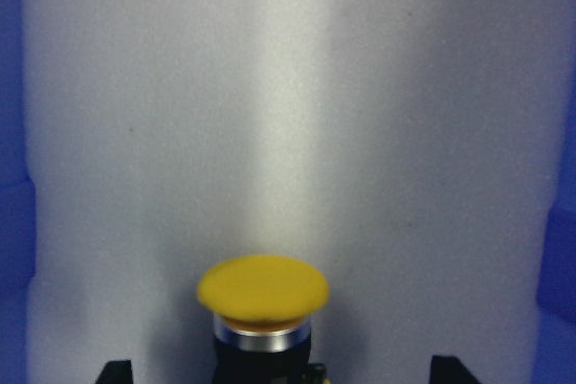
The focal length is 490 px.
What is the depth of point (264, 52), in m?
0.156
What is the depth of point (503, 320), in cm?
16.8
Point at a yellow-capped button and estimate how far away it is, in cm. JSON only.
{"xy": [260, 289], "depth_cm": 14.7}
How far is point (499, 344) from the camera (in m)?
0.170
